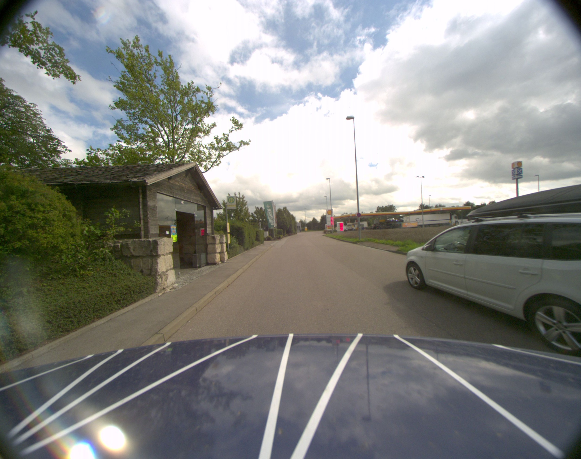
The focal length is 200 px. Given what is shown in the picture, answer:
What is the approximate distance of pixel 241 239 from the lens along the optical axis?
12.9m

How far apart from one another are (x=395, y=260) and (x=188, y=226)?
32.9 ft

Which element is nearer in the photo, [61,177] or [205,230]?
[61,177]

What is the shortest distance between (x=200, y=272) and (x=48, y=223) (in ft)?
18.3

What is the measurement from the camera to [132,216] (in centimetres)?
482

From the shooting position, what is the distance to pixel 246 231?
13451 mm

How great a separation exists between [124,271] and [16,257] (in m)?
2.02

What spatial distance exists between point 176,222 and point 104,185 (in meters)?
4.12

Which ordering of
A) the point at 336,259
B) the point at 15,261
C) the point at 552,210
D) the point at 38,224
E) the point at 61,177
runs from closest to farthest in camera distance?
1. the point at 15,261
2. the point at 38,224
3. the point at 552,210
4. the point at 61,177
5. the point at 336,259

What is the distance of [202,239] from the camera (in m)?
9.20

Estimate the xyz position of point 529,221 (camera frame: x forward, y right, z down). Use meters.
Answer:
(3.12, 3.64, -0.16)

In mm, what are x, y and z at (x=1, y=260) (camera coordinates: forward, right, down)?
(2368, -3367, 339)

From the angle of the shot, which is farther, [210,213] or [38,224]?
[210,213]

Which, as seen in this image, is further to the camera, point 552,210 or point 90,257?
point 90,257

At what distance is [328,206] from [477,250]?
67057mm

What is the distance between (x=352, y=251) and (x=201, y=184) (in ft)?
35.4

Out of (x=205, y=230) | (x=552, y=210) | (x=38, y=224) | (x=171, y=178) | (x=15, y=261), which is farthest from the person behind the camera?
(x=205, y=230)

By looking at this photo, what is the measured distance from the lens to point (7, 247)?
2.31 m

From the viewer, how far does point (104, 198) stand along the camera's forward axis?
482cm

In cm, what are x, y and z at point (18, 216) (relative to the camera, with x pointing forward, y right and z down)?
(245, -329, -19)

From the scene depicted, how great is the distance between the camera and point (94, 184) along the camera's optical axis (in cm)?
497

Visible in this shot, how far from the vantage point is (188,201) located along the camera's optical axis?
287 inches

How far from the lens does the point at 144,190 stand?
4565 mm
